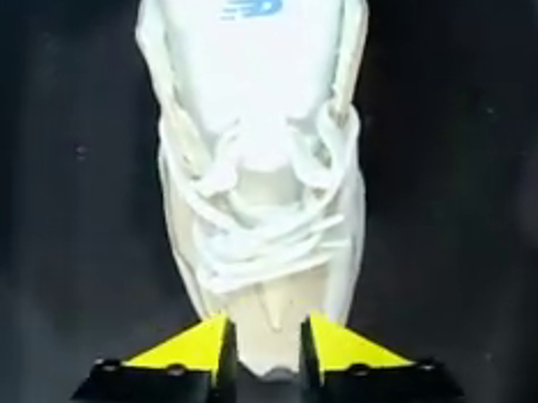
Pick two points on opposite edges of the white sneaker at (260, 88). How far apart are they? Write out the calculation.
Real size ≈ 8.4 cm
Opposite edges: (154, 87), (352, 89)
Apparent size = √((352 - 154)² + (89 - 87)²) = 198 px
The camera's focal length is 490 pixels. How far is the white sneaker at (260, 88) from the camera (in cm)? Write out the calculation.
Distance from the camera = focal length · real size / apparent size = 490 · 8.4 / 198 = 20.8 cm
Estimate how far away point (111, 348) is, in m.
0.288
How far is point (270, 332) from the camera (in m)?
0.216
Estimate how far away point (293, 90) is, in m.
0.194
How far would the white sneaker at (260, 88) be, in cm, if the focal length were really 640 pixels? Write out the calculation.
Distance from the camera = focal length · real size / apparent size = 640 · 8.4 / 198 = 27.2 cm
